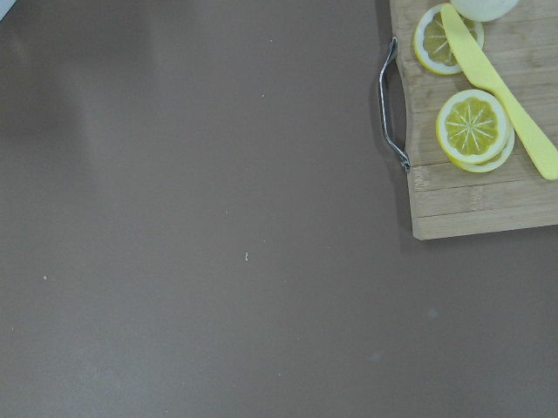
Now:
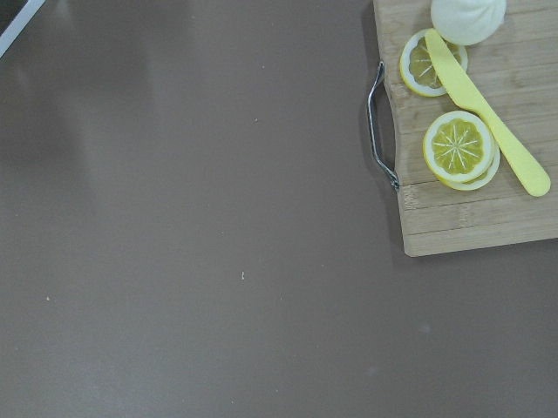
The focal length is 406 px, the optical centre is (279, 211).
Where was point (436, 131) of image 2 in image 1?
[450, 109]
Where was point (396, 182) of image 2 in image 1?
[406, 163]
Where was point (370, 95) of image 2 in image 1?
[382, 72]
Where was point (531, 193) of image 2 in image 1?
[545, 177]
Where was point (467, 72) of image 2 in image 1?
[483, 50]
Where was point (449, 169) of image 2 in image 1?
[462, 150]
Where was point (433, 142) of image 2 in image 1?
[447, 121]
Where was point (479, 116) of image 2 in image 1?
[494, 95]
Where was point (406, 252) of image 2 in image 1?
[415, 236]
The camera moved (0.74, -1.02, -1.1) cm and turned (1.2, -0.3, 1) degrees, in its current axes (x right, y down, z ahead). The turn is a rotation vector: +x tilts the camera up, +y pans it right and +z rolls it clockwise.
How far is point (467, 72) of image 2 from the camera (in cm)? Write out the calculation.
Match in image 1: (483, 50)
Lens distortion: small
Without the rotation = (483, 50) rotated by (-1.2, 0.3, -1) degrees = (481, 56)
Disparity in y = 56 - 72 = -16 px
Pixels from centre = 56 - 211 = -155 px
Depth = (focal length * move down - pixels from centre * move ahead) / disparity = (406 * (-1.02) - (-155) * (-1.1)) / (-16) = (-414.12 - 170.5) / (-16) = -584.62 / (-16) = 36.5 cm
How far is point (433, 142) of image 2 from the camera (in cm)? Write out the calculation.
Match in image 1: (447, 121)
Lens distortion: small
Without the rotation = (447, 121) rotated by (-1.2, 0.3, -1) degrees = (447, 127)
Disparity in y = 127 - 142 = -15 px
Pixels from centre = 127 - 211 = -84 px
Depth = (focal length * move down - pixels from centre * move ahead) / disparity = (406 * (-1.02) - (-84) * (-1.1)) / (-15) = (-414.12 - 92.4) / (-15) = -506.52 / (-15) = 33.8 cm
